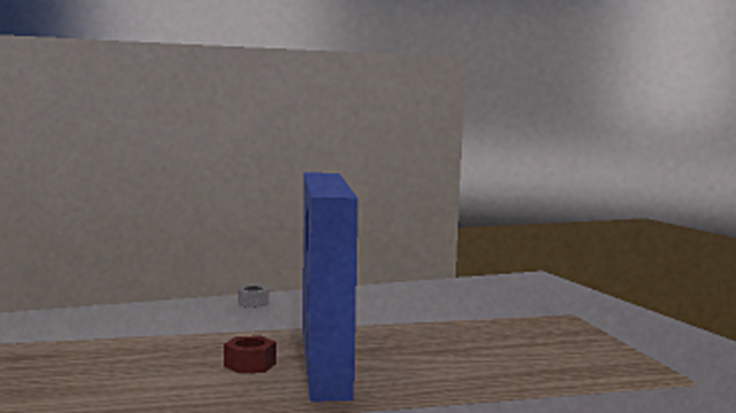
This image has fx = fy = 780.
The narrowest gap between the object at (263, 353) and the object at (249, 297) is 16 cm.
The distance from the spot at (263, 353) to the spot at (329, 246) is 13 cm.
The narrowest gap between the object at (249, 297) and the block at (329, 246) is 10 cm.
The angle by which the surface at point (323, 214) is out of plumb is 0°.
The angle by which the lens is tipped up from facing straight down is 82°.
